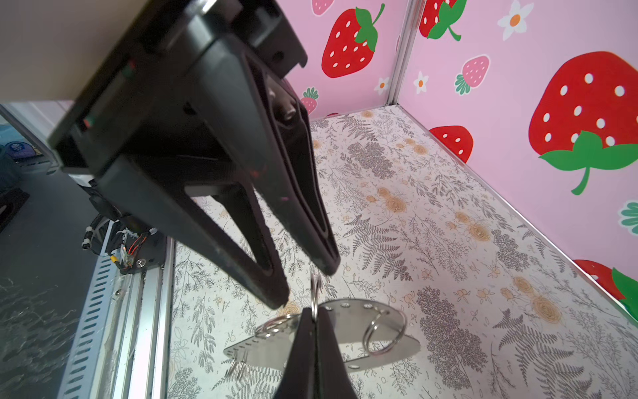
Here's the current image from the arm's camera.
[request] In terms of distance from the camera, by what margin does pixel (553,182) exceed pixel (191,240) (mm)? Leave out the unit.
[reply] 368
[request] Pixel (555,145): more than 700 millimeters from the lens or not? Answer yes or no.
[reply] no
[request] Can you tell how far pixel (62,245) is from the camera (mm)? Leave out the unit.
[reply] 440
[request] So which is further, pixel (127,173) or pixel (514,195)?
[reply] pixel (514,195)
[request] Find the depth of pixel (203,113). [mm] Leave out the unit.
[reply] 71
